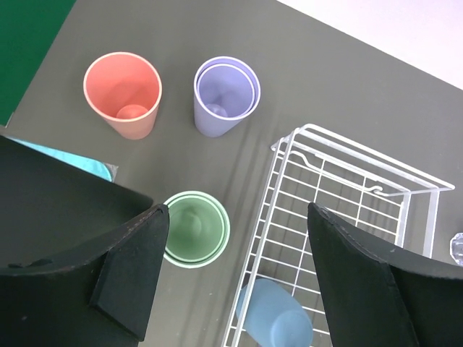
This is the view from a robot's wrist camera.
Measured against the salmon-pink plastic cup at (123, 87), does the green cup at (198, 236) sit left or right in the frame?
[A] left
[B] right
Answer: B
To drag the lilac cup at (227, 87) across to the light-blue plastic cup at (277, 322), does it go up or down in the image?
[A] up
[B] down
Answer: B
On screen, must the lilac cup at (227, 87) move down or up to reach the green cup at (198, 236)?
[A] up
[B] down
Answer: B
